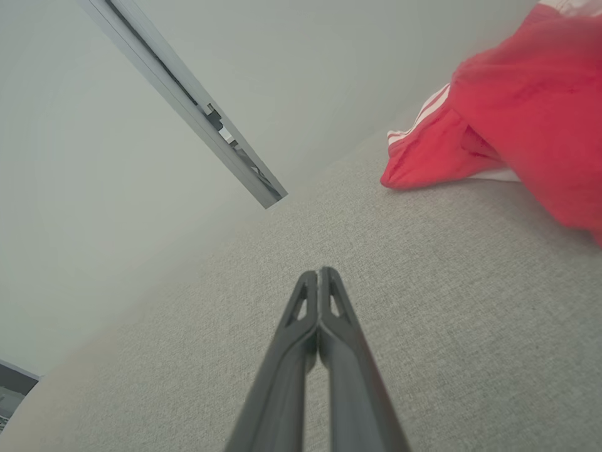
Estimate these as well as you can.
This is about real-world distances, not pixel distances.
[request] how far between pixel <169, 305> and pixel <500, 77>
[reply] 16.2 inches
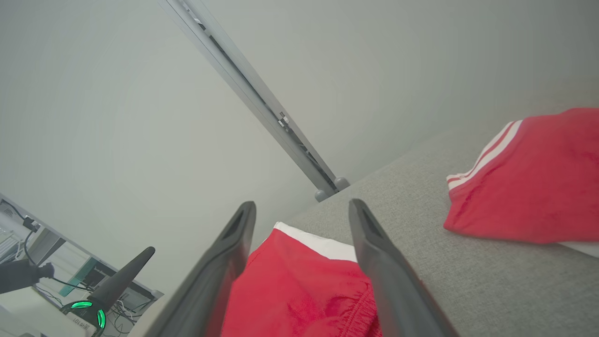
[request] how far between pixel <117, 89> and pixel <105, 58>
[reply] 2.6 inches
